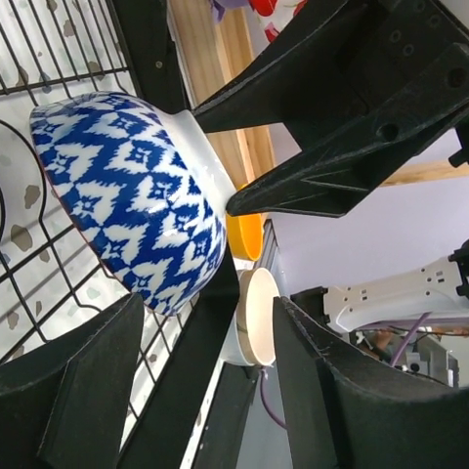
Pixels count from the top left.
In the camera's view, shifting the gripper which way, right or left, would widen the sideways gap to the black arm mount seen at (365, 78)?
Left.

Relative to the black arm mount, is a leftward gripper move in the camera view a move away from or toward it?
Away from.

